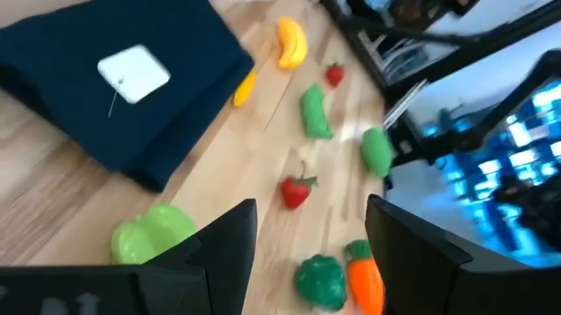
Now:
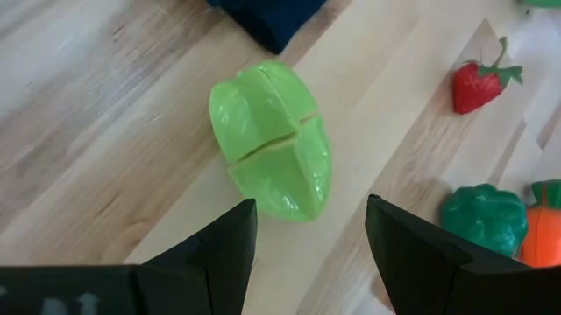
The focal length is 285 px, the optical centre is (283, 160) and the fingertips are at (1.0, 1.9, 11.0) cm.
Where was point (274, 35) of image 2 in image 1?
[157, 181]
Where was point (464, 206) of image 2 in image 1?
[308, 273]
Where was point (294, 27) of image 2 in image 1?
[170, 173]
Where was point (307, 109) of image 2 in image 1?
[189, 230]
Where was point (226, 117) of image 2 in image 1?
[133, 255]
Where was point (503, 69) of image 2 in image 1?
[307, 179]
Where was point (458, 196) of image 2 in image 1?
[303, 267]
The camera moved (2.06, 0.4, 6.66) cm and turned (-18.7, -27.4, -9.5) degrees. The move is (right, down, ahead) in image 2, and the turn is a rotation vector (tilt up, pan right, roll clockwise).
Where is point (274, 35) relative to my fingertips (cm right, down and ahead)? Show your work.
Same point in image 1: (157, 181)
Lens distortion: small
Corrected for the turn = (157, 181) rotated by (18.7, 27.4, 9.5) degrees = (306, 78)
Shift in y = 78 - 35 = 43 px
Pixels from centre = 78 - 160 = -82 px
Depth = (focal length · move down - pixels from centre · move ahead) / shift = (285 · 0.4 - (-82) · 6.66) / 43 = (114 - (-546.12)) / 43 = 660.12 / 43 = 15.4 cm
Right of the camera = (x - centre x) · depth / focal length = (274 - 283) · 15.4 / 285 = -0.5 cm
Down from the camera = (y - centre y) · depth / focal length = (35 - 160) · 15.4 / 285 = -6.8 cm
From the fingertips = (right, down, depth) - fingertips = (-0.5, -6.8, 15.4) - (1.0, 1.9, 11.0) = (-1.5, -8.7, 4.4) cm
Between the fingers? no
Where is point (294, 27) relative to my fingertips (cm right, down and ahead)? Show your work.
Same point in image 1: (170, 173)
Lens distortion: small
Corrected for the turn = (170, 173) rotated by (18.7, 27.4, 9.5) degrees = (318, 71)
Shift in y = 71 - 27 = 44 px
Pixels from centre = 71 - 160 = -89 px
Depth = (focal length · move down - pixels from centre · move ahead) / shift = (285 · 0.4 - (-89) · 6.66) / 44 = (114 - (-592.74)) / 44 = 706.74 / 44 = 16.1 cm
Right of the camera = (x - centre x) · depth / focal length = (294 - 283) · 16.1 / 285 = 0.6 cm
Down from the camera = (y - centre y) · depth / focal length = (27 - 160) · 16.1 / 285 = -7.5 cm
From the fingertips = (right, down, depth) - fingertips = (0.6, -7.5, 16.1) - (1.0, 1.9, 11.0) = (-0.4, -9.4, 5.1) cm
Between the fingers? no
